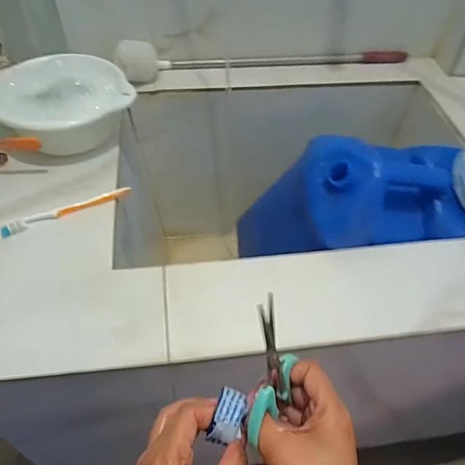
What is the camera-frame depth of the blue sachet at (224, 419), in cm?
30.7
